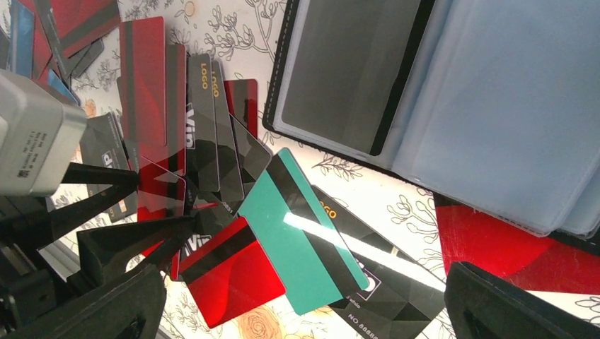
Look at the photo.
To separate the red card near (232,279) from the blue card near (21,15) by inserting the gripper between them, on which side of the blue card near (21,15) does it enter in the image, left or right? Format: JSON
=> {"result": "right"}
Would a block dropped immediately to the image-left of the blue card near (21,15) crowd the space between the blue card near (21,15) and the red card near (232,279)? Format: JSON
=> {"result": "no"}
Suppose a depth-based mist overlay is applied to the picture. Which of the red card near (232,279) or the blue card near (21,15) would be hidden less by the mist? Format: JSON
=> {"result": "the red card"}
